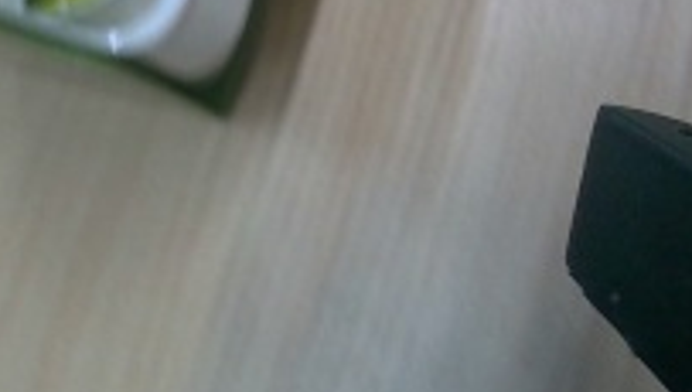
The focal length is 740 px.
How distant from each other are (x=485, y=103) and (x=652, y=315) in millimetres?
86

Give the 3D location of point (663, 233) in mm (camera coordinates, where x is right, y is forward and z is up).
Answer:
(33, 88, -4)

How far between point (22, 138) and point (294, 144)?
127mm

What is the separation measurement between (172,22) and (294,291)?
0.080m

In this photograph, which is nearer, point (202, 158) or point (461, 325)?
point (461, 325)

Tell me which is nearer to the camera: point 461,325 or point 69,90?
point 461,325

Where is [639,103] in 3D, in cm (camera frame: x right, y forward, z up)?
(5.5, 15.5, 1.8)

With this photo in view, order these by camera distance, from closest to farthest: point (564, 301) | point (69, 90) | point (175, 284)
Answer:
1. point (564, 301)
2. point (175, 284)
3. point (69, 90)

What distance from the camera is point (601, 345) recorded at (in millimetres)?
152

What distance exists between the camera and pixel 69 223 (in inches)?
9.41

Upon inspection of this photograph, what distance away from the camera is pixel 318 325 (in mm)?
184

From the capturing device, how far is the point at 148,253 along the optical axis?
8.58 inches

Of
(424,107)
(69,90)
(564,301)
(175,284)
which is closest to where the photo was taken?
(564,301)

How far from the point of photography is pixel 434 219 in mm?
173

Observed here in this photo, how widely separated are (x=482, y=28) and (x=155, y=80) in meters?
0.075

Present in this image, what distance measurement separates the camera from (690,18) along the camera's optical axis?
0.153 m

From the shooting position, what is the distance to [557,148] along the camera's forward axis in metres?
0.162

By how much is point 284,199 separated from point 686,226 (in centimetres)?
12.1

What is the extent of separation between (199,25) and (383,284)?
0.241 ft

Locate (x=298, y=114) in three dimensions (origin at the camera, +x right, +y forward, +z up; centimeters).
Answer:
(-1.3, 19.7, 2.2)

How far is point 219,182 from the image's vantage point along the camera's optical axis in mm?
207

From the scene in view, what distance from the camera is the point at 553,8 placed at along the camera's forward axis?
0.166m
